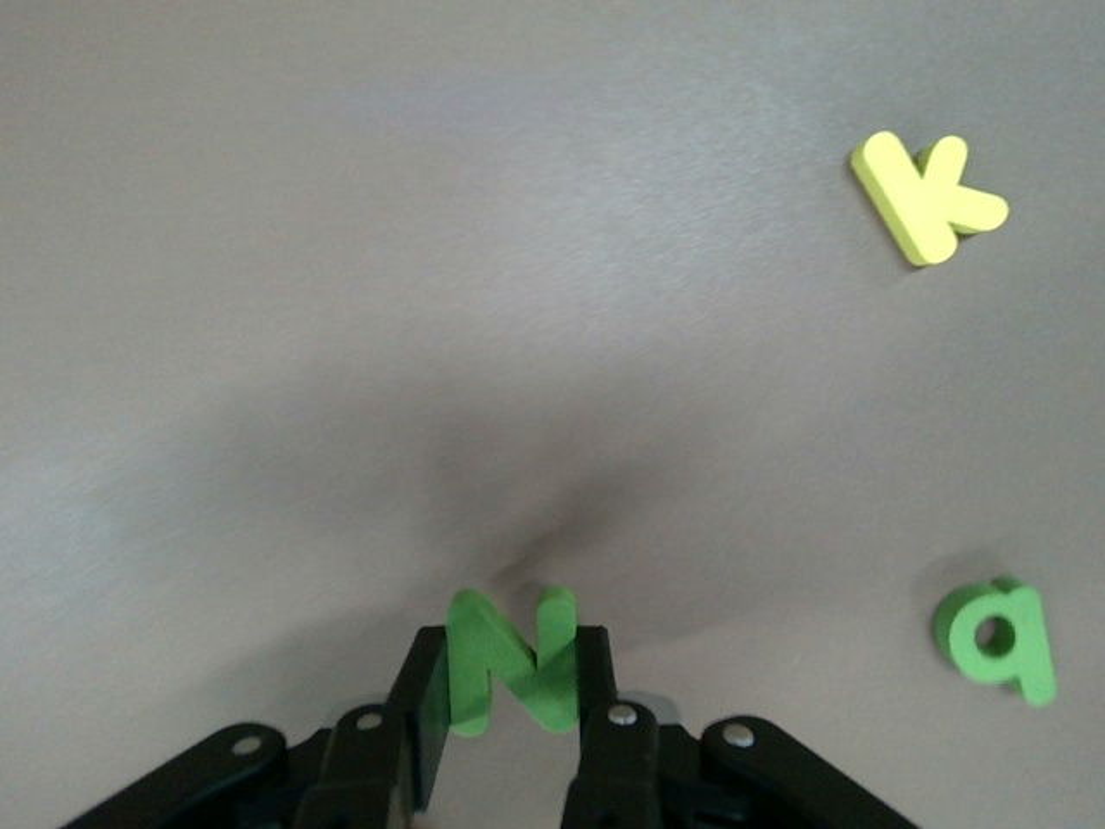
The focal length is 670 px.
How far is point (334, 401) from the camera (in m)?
0.166
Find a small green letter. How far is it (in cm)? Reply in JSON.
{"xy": [1014, 657], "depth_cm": 16.7}
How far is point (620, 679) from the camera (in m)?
0.176
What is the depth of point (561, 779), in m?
0.181
